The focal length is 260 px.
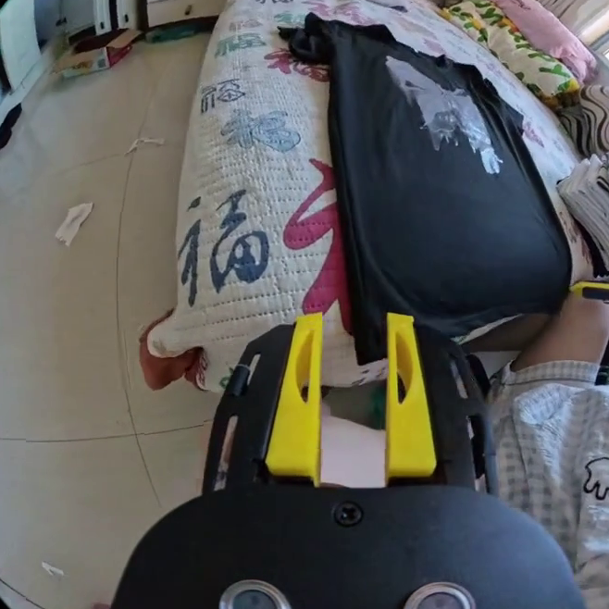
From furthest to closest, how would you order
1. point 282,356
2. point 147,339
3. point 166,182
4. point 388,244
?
1. point 166,182
2. point 147,339
3. point 388,244
4. point 282,356

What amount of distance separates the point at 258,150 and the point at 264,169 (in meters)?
0.03

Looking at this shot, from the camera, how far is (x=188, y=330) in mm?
222

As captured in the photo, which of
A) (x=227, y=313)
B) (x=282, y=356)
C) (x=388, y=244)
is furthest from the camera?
(x=388, y=244)

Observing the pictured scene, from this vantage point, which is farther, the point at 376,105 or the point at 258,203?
the point at 376,105

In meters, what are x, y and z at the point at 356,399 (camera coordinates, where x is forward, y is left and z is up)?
(0.710, -0.145, -0.275)

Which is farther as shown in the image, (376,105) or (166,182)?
(166,182)

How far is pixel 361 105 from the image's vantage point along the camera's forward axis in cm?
30.5

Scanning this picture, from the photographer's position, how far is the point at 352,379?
270 millimetres

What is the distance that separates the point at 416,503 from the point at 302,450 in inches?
1.30

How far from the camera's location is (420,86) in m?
0.36

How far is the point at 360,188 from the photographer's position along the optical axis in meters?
0.25

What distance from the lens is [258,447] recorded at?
0.218ft

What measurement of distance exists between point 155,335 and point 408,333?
26.6 cm

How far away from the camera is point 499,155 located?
1.211ft

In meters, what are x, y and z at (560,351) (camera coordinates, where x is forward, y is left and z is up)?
(0.368, -0.539, -0.102)

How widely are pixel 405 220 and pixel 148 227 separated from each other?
744mm

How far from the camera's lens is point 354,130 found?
11.06 inches

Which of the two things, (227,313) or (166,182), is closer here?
(227,313)

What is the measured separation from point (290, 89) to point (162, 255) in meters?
0.57

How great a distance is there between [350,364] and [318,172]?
0.20 metres

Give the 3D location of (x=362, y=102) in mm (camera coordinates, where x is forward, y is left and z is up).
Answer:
(308, -71, 298)

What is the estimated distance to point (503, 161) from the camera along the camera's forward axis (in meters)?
0.37
